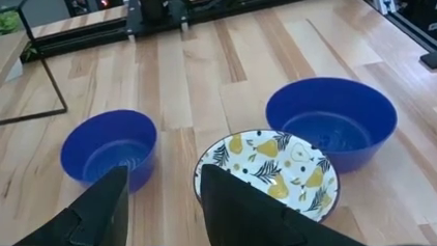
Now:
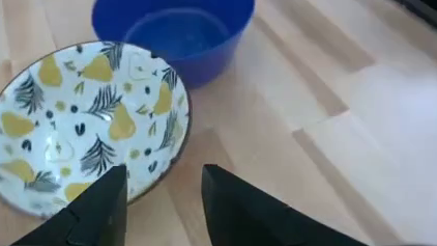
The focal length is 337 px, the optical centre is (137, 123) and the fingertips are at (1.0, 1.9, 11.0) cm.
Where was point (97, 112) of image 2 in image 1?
[261, 176]
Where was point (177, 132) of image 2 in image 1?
[325, 201]
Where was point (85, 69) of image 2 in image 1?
[259, 146]
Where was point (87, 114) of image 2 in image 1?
[253, 176]
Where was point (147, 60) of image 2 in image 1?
[307, 149]
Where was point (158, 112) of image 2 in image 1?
[309, 185]
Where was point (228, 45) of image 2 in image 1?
[370, 149]
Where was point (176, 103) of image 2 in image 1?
[327, 182]
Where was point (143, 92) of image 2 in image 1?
[299, 170]
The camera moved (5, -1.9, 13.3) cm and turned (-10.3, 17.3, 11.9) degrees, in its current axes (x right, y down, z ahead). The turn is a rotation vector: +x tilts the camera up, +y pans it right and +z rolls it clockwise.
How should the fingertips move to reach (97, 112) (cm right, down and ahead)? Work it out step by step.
Same point in image 1: (261, 176)
Lens distortion: small
Without the rotation = (261, 176) rotated by (10.3, -17.3, -11.9) degrees = (156, 99)
Parallax in x = 156 − 97 = 59 px
Pixels from centre = 156 − 137 = 19 px
Depth = (focal length × move right − pixels from centre × move ahead) ÷ parallax = (337 × 5 − 19 × 13.3) ÷ 59 = (1685 − 252.7) ÷ 59 = 1432.3 ÷ 59 = 24.3 cm
Right of the camera = (x − centre x) × depth ÷ focal length = (97 − 137) × 24.3 ÷ 337 = -2.9 cm
Down from the camera = (y − centre y) × depth ÷ focal length = (112 − 123) × 24.3 ÷ 337 = -0.8 cm
From the fingertips = (right, down, depth) − fingertips = (-2.9, -0.8, 24.3) − (1.0, 1.9, 11.0) = (-3.9, -2.7, 13.3) cm
Between the fingers? no
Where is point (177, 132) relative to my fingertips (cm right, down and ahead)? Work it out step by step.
Same point in image 1: (325, 201)
Lens distortion: small, but the point shifts too little to triangulate reliably
Depth ≈ 18.9 cm
Right of the camera = (x − centre x) × depth ÷ focal length = (177 − 137) × 18.9 ÷ 337 = 2.2 cm
Down from the camera = (y − centre y) × depth ÷ focal length = (132 − 123) × 18.9 ÷ 337 = 0.5 cm
From the fingertips = (right, down, depth) − fingertips = (2.2, 0.5, 18.9) − (1.0, 1.9, 11.0) = (1.2, -1.4, 7.9) cm
Between the fingers? no
